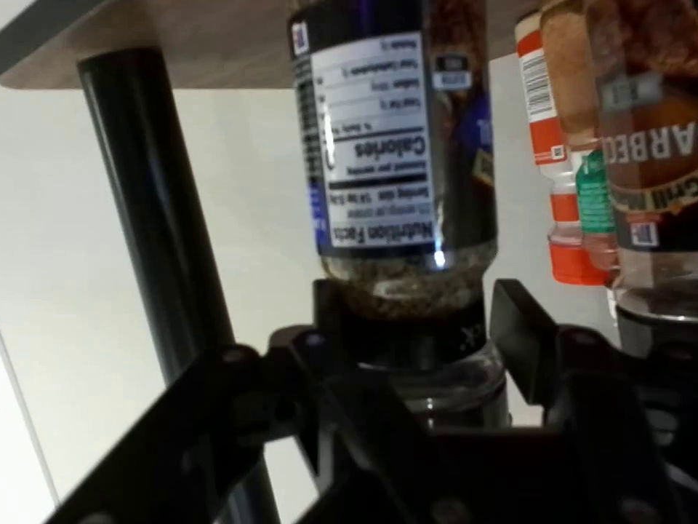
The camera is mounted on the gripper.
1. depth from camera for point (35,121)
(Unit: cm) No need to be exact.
Point (35,121) sits about 85 cm away.
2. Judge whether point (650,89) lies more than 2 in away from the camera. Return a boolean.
true
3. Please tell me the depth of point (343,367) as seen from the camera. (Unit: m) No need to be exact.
Roughly 0.11 m.
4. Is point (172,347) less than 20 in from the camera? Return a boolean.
true
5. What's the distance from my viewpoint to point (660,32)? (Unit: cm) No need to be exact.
15 cm.
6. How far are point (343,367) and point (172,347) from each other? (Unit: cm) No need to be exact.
About 10 cm apart.
